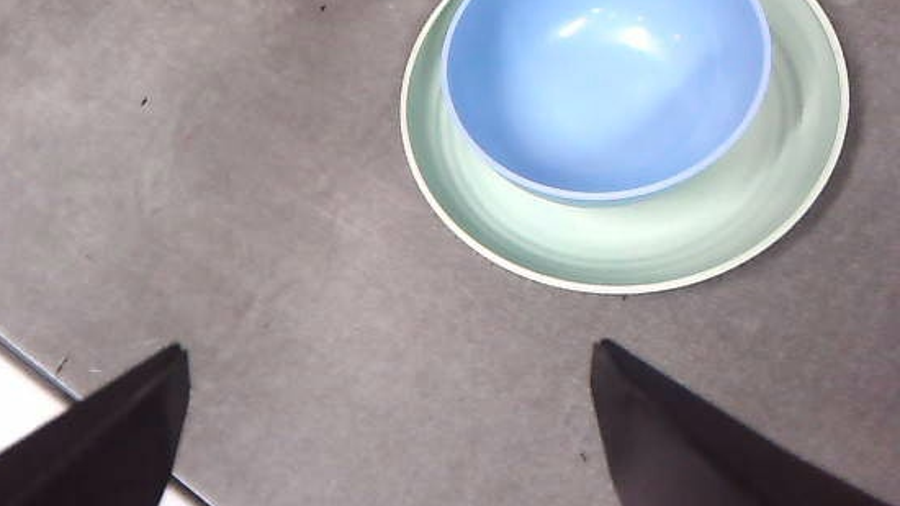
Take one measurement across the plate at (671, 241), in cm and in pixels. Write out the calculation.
Physical span ≈ 20.1 cm
Opposite edges: (401, 105), (848, 105)
Span in the image = 848 − 401 = 447 px
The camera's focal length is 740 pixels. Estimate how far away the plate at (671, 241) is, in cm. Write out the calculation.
Depth = focal length × physical span / span in the image = 740 × 20.1 / 447 = 33.3 cm
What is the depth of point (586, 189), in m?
0.351
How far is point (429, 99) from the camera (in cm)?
38.7
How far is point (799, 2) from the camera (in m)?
0.346
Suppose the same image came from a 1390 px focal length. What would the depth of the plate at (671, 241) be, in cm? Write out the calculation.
Depth = focal length × physical span / span in the image = 1390 × 20.1 / 447 = 62.5 cm
